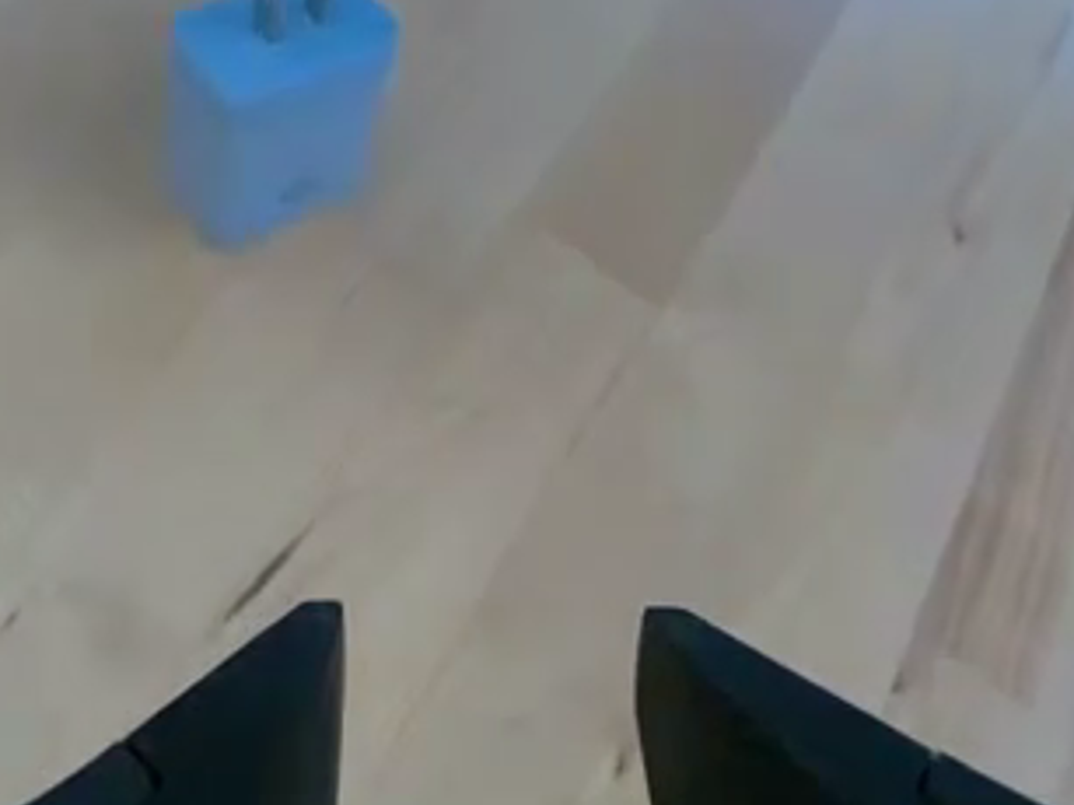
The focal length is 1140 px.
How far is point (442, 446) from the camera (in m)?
0.27
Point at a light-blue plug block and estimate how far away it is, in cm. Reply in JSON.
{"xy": [274, 99], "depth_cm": 24.0}
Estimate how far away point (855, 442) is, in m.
0.30
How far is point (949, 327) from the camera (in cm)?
32.2
